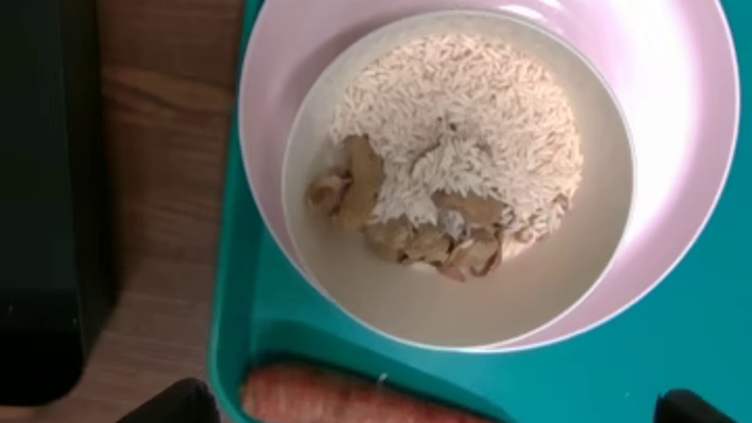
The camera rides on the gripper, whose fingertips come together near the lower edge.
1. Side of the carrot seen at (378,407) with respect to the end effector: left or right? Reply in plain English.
The carrot seen at (378,407) lies to the gripper's left.
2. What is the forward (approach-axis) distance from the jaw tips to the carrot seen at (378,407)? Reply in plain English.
Counting only the direction the gripper points, the carrot seen at (378,407) is ahead of the jaw tips by 144 millimetres.
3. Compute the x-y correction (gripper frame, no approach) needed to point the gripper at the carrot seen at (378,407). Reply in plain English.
To line the gripper up with the carrot seen at (378,407) in its own frame, it should move 25 millimetres left and 142 millimetres down.
